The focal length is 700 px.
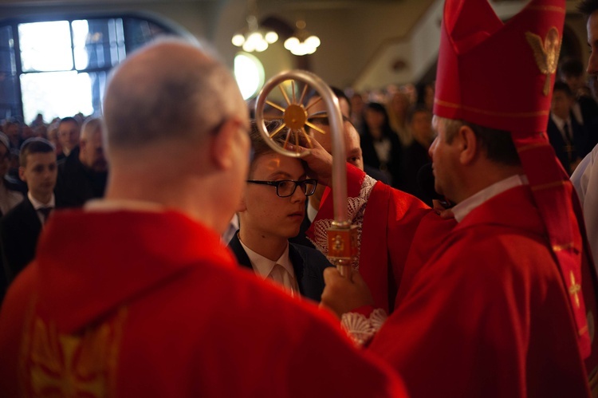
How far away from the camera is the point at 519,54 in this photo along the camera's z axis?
6.32 feet

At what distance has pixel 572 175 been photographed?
9.32ft

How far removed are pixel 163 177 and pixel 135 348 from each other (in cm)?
31

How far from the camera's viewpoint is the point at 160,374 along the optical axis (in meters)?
1.21

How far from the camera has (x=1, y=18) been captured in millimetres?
14648

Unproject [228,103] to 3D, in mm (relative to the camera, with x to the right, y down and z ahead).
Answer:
(-135, -183, 1333)

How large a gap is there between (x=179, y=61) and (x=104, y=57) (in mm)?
15128

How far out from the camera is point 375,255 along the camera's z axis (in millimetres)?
2645

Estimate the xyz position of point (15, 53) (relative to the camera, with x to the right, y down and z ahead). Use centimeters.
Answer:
(-577, -297, 1422)

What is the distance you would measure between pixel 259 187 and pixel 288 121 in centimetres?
70

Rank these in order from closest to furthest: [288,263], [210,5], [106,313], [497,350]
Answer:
[106,313], [497,350], [288,263], [210,5]

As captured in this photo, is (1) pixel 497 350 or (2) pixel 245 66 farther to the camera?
(2) pixel 245 66

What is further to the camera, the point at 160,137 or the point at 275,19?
the point at 275,19

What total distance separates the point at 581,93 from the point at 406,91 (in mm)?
3559

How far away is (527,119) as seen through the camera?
76.1 inches

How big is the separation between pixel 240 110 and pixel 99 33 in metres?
15.5

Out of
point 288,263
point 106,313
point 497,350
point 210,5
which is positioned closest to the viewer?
point 106,313

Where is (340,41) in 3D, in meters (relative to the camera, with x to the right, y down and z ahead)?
(1.20, -4.49, 19.97)

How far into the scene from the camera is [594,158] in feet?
8.86

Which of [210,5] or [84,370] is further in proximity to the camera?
[210,5]

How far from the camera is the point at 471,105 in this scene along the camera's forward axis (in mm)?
1944

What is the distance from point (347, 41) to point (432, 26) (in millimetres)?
6468

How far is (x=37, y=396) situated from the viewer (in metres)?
1.37
